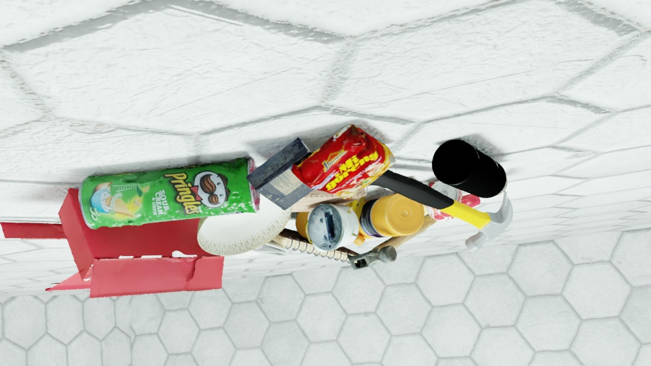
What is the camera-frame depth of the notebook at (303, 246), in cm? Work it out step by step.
Edges: (275, 237), (357, 254)
Real size across the view ≈ 17.5 cm
Size in the image = √((357 - 275)² + (254 - 237)²) = 84 px
Focal length ≈ 590 px
Depth = focal length · real size / size in the image = 590 · 17.5 / 84 = 122.9 cm
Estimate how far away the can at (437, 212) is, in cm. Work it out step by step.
Edges: (439, 181), (439, 220)
Real size across the view ≈ 7.2 cm
Size in the image = 220 - 181 = 39 px
Depth = focal length · real size / size in the image = 590 · 7.2 / 39 = 108.9 cm
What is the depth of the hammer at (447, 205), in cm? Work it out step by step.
Edges: (372, 184), (513, 212)
Real size across the view ≈ 23.5 cm
Size in the image = √((513 - 372)² + (212 - 184)²) = 144 px
Depth = focal length · real size / size in the image = 590 · 23.5 / 144 = 96.3 cm
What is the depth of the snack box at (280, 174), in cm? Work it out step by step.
Edges: (257, 191), (310, 152)
Real size across the view ≈ 8.6 cm
Size in the image = √((310 - 257)² + (191 - 152)²) = 66 px
Depth = focal length · real size / size in the image = 590 · 8.6 / 66 = 76.9 cm
